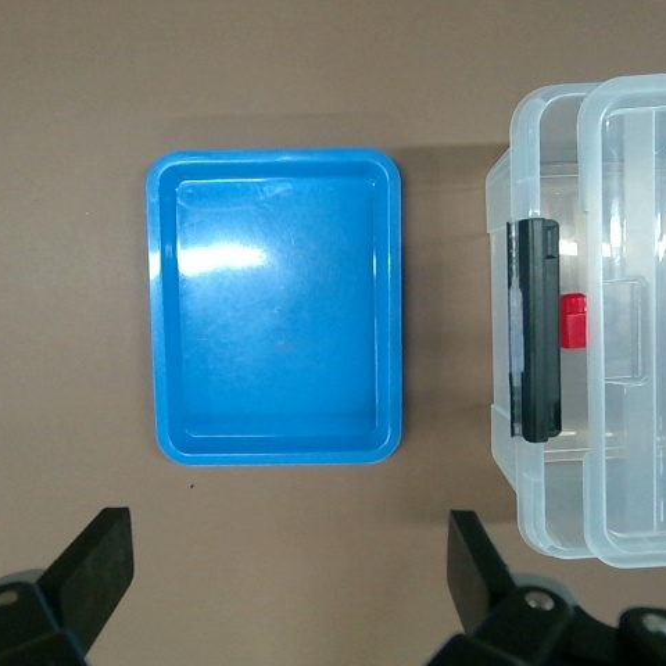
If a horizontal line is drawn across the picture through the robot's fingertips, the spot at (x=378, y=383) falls above it.
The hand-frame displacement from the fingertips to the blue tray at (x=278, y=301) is 2 inches left, 3 inches up and 17 inches forward.
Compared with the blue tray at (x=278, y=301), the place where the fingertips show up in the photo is lower.
